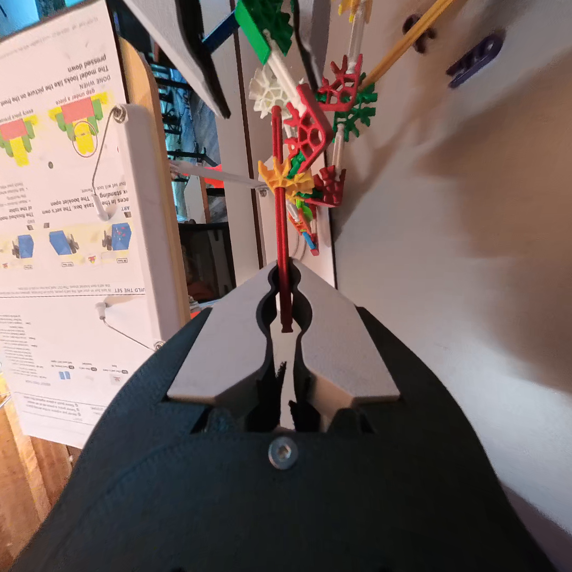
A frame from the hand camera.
What distance is the white connector located at (269, 93) from the camera at (mm)?
It's 127 millimetres away.

How far apart, point to point, are the green panel located at (263, 34) and the white connector located at (269, 93) (mm)?
It's about 31 millimetres.

Are the camera and the long red rod located at (280, 216) more than 80 millimetres apart? Return a boolean.
True

